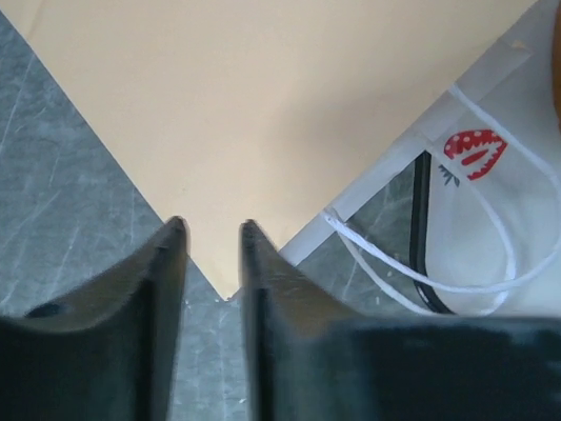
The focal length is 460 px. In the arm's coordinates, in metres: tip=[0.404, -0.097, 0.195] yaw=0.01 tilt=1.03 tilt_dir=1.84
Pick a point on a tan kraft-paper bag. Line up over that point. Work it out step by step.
Tan kraft-paper bag: pixel (249, 41)
Spot straight below the gripper: (277, 221)
Offset right in the image ≈ -0.012 m
Offset up in the image ≈ 0.086 m
Image right, in the arm's axes = (cos(yaw), sin(yaw)) = (cos(0.01), sin(0.01)) = (1.000, 0.010)
Image up, in the arm's axes = (-sin(yaw), cos(yaw)) = (-0.010, 1.000)
Move = offset right × image right + offset up × image up = -0.012 × (1.000, 0.010) + 0.086 × (-0.010, 1.000) = (-0.013, 0.086) m
Target = tip + move = (0.404, -0.097) + (-0.013, 0.086) = (0.391, -0.011) m
Length of the move = √((-0.013)² + 0.086²) = 0.087 m
Already lined up (within 0.02 m)? 0.087 ≥ 0.02, so no
